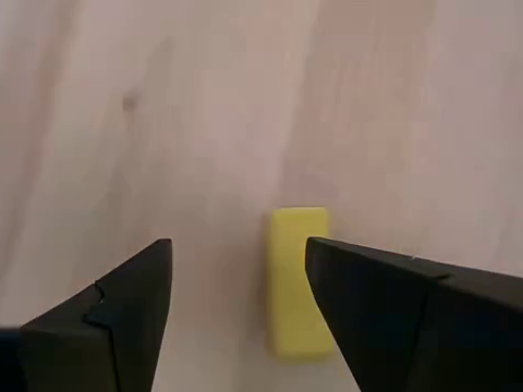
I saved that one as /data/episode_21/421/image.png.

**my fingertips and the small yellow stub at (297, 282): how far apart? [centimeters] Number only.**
2.9

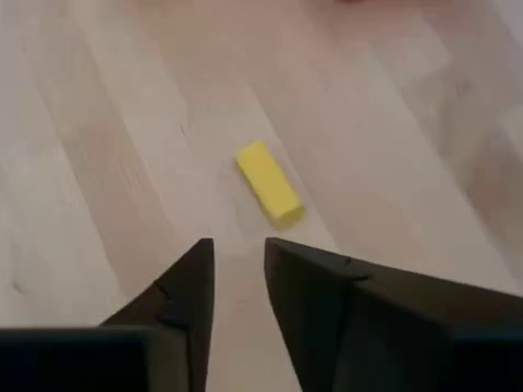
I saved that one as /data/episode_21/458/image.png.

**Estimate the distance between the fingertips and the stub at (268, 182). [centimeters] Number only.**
13.1

